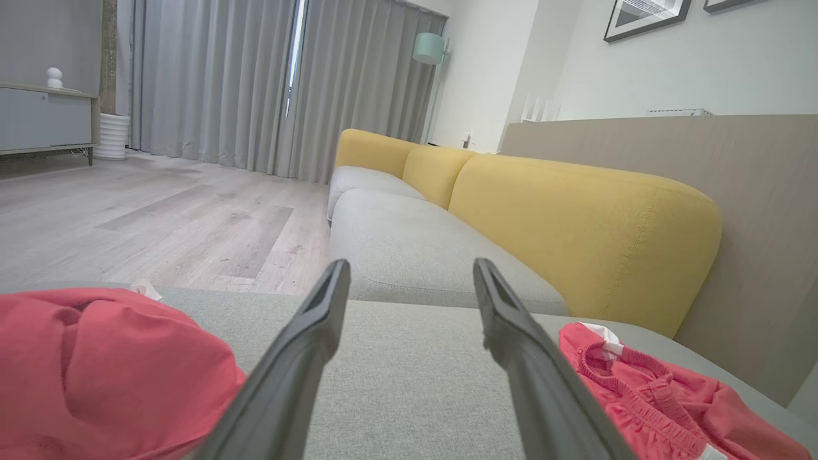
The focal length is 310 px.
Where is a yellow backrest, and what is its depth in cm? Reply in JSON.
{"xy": [611, 230], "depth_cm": 76.2}
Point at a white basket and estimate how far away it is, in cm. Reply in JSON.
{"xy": [115, 123], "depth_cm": 234.3}
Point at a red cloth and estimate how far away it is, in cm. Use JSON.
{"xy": [120, 381], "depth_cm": 16.0}
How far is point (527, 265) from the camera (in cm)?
102.4
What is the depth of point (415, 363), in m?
0.329
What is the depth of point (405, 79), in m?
3.437
